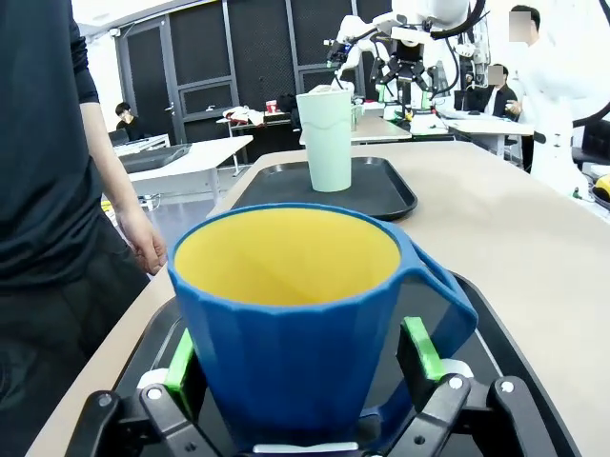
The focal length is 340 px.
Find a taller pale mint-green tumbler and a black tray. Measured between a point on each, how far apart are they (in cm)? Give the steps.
Taller pale mint-green tumbler: at (325, 109), depth ≈ 49.2 cm
Black tray: at (377, 194), depth ≈ 51.2 cm
Gap in the image plane ≈ 15.0 cm
Depth gap = 51.2 - 49.2 = 2.0 cm
Straight-line distance = √(gap in the image plane² + depth gap²) = √(15.0² + 2.0²) = 15.1 cm
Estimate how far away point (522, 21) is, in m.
1.718
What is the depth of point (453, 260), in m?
0.320
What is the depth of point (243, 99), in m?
4.536
